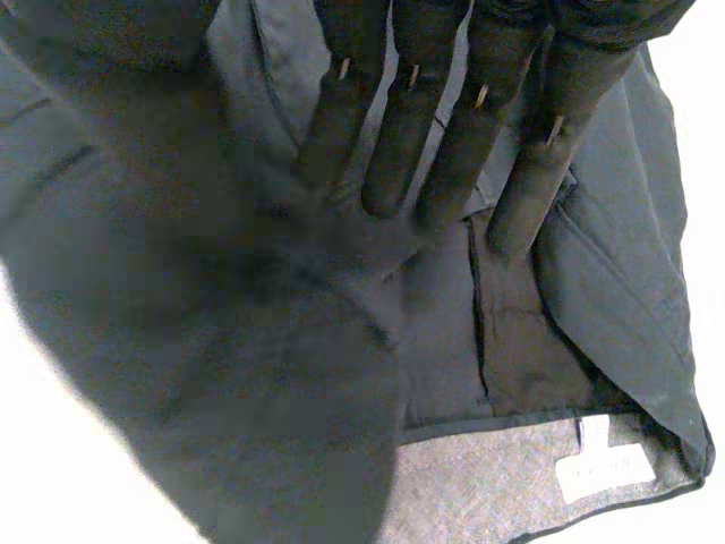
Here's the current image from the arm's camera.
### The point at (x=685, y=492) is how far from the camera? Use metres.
0.261

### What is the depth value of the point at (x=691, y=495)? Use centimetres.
26.3

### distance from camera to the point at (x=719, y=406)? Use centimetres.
33.8

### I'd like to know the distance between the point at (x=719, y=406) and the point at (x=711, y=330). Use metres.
0.071

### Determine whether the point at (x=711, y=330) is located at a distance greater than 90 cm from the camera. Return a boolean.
False

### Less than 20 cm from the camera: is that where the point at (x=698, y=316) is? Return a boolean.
False

